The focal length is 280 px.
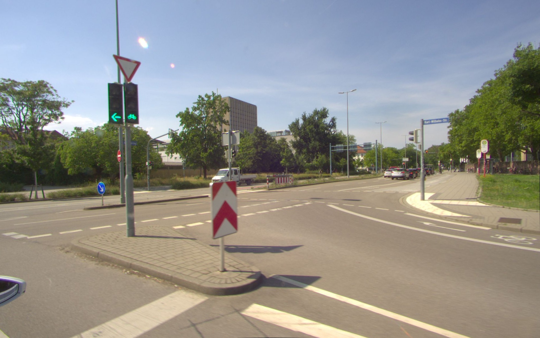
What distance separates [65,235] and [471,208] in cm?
1309

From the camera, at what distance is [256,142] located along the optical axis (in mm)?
62272

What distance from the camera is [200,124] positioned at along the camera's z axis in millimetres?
50374

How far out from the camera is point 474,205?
10892 mm

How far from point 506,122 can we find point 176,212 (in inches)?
1897

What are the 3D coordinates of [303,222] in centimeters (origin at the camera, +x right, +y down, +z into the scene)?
(101, 140, 833)

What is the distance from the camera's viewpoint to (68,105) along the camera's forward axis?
49.1 m

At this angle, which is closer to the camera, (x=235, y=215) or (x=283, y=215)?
(x=235, y=215)

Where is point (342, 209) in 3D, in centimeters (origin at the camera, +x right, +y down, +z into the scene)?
(281, 131, 1072)

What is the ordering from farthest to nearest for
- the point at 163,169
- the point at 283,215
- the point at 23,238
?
the point at 163,169, the point at 283,215, the point at 23,238

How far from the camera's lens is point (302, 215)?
948cm

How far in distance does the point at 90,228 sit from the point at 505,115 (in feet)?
166

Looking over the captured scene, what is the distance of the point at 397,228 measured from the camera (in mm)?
7557

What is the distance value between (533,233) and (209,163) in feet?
134

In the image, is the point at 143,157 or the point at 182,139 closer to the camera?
the point at 143,157

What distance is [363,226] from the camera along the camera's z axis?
25.7 ft

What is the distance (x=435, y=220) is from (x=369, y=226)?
2657mm

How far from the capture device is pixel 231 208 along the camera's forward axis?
13.4ft

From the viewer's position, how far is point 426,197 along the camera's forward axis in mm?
13111

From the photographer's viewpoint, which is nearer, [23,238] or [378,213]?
[23,238]

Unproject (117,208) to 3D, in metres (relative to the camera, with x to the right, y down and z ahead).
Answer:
(-7.25, 1.55, 13.07)

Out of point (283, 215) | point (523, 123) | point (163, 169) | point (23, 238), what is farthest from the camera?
point (163, 169)

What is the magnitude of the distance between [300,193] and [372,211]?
7.81 m
